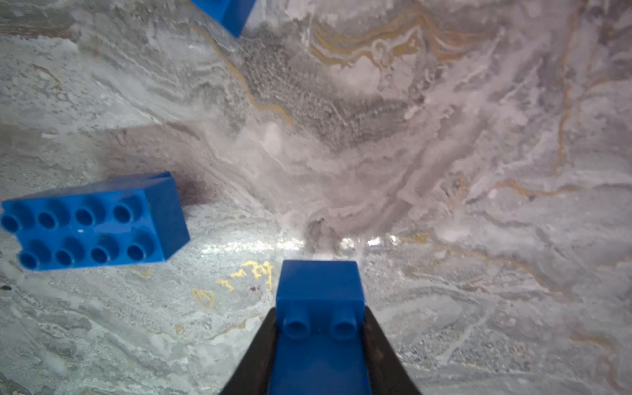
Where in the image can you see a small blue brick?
[320, 287]

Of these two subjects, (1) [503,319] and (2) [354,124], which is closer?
(2) [354,124]

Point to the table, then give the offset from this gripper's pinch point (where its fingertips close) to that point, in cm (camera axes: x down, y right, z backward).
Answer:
[444, 154], offset (-7.0, 6.8, -2.3)

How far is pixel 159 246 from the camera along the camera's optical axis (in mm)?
95

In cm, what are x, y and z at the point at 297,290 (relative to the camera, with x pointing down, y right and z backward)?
(3.3, -0.7, -8.1)

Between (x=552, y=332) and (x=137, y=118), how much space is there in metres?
0.283

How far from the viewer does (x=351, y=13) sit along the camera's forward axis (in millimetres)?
102

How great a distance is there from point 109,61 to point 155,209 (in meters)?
0.079

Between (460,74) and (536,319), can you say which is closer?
(460,74)

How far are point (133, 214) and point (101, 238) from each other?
0.021 metres

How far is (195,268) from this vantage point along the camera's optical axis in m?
0.143

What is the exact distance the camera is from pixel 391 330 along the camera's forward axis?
0.151 m

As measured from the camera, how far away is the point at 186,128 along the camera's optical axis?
0.391ft

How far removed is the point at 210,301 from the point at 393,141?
0.493 ft

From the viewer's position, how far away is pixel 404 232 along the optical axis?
0.431ft

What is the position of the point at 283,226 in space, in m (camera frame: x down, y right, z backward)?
(0.019, -0.020, -0.133)

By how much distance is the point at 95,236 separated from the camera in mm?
94

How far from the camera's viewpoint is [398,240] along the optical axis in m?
0.133
